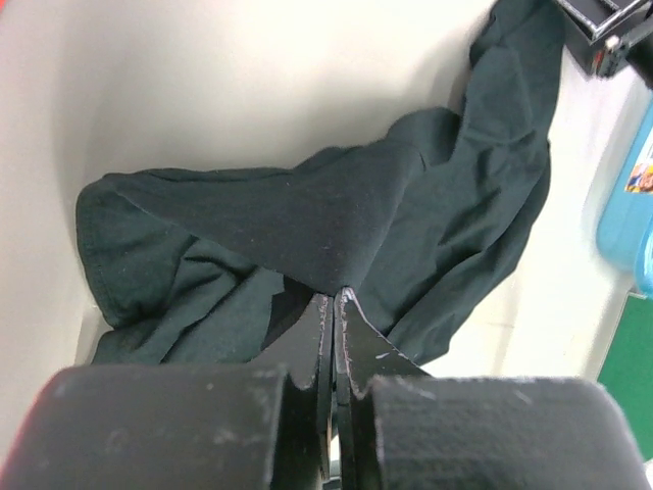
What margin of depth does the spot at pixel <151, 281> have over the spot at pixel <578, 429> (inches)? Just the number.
11.4
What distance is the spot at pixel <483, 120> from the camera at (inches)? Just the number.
16.2
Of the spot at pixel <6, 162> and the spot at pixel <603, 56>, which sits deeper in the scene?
spot at pixel <603, 56>
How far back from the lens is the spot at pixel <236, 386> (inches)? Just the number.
1.3
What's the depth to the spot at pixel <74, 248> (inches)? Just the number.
11.6
